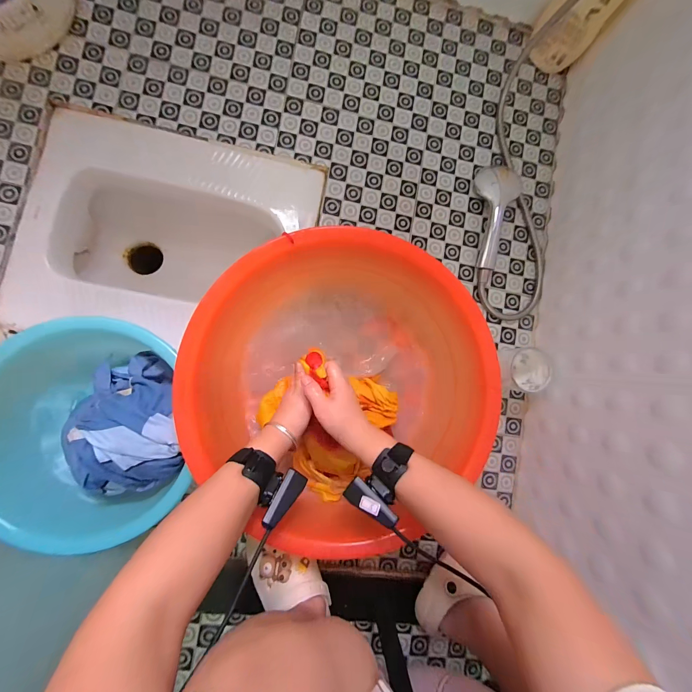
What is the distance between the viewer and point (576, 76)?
0.592 metres

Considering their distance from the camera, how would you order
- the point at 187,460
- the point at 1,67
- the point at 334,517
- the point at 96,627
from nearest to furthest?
1. the point at 96,627
2. the point at 187,460
3. the point at 334,517
4. the point at 1,67

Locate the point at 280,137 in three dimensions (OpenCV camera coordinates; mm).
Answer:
(-126, -404, 563)

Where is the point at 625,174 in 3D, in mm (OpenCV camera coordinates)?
(449, -275, 467)

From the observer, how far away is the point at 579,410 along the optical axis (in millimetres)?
472

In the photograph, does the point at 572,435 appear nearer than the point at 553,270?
Yes

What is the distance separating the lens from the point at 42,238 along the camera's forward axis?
505 millimetres

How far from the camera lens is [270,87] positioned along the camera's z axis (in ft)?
1.854

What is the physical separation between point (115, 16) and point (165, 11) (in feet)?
0.295

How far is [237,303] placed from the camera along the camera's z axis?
0.428 meters

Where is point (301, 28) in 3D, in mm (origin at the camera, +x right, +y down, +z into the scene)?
(-89, -632, 579)

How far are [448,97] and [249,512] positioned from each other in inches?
32.40

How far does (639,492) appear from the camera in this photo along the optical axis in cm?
36.8

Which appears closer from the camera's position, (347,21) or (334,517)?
(334,517)

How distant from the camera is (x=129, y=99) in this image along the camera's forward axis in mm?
539

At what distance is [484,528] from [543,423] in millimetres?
347

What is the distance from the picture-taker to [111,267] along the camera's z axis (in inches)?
25.64

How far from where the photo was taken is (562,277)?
0.545 metres

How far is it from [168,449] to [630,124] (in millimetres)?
873

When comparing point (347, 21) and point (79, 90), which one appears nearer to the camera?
point (79, 90)

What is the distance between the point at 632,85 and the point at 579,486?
652 millimetres

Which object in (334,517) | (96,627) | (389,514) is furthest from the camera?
(334,517)

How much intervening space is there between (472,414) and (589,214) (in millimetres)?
416
